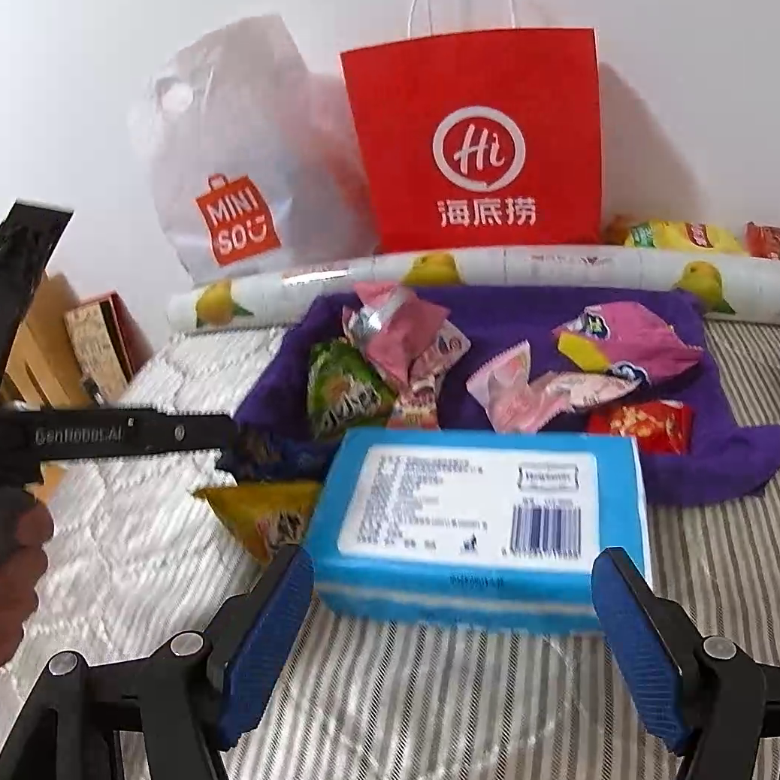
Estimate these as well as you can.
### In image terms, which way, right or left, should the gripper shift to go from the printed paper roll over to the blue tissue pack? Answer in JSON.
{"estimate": "left"}

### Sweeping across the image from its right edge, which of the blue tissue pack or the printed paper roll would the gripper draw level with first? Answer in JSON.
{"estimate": "the printed paper roll"}

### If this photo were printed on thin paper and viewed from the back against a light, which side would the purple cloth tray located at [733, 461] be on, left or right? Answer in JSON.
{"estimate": "left"}

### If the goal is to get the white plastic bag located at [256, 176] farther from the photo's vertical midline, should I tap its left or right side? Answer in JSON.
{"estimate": "right"}

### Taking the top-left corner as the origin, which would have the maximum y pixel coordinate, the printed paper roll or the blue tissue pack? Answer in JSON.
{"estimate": "the blue tissue pack"}

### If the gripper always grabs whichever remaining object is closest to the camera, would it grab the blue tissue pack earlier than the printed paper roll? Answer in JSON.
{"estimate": "yes"}

